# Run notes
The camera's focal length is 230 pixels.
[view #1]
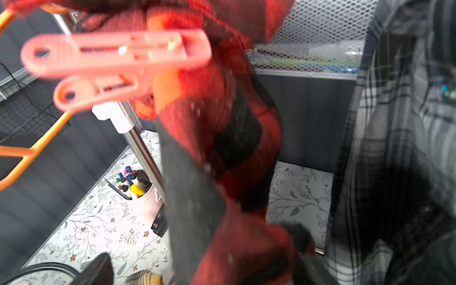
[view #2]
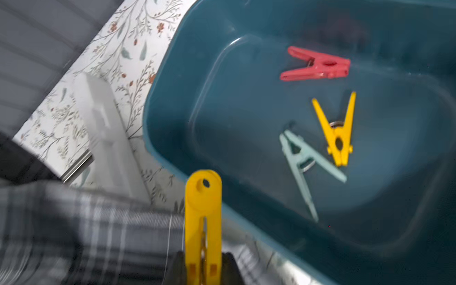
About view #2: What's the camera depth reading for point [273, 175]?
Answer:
Approximately 0.219m.
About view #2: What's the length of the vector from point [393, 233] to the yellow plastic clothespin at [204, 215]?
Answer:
Just about 0.160m.
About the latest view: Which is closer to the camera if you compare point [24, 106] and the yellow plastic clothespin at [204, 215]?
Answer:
The yellow plastic clothespin at [204, 215] is closest.
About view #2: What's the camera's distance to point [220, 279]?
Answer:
Close to 0.082m.
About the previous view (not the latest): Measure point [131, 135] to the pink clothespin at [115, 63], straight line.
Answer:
Best guess: 0.288m.
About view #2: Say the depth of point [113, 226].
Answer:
0.166m.
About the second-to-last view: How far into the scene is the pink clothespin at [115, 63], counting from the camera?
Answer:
0.069m.
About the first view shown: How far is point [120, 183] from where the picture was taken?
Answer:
The depth is 0.575m.
